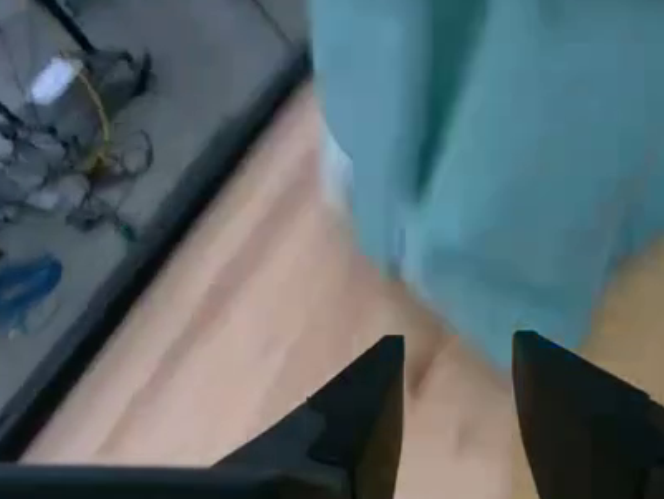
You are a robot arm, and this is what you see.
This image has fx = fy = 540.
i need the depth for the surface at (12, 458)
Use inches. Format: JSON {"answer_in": 14.0}
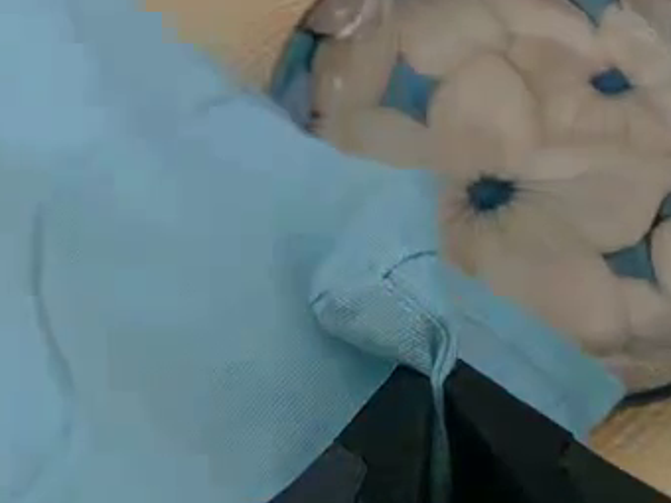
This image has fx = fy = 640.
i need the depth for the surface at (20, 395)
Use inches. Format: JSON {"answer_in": 7.7}
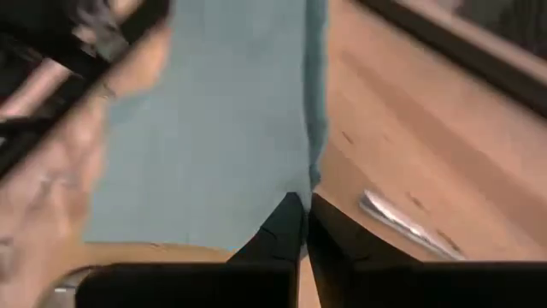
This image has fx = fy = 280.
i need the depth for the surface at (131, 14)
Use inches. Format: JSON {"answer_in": 20.7}
